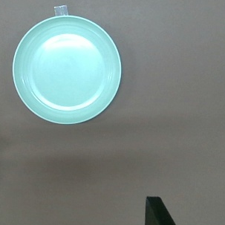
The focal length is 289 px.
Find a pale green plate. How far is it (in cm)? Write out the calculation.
Pixel: (66, 70)
Edge pixels: (28, 31), (105, 108)
Size in pixels = √((105 - 28)² + (108 - 31)²) = 109 px
Actual size ≈ 19.9 cm
Distance from the camera = focal length · actual size / size in pixels = 289 · 19.9 / 109 = 52.8 cm
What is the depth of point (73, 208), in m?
0.578
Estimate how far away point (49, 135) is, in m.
0.564
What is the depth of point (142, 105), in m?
0.549
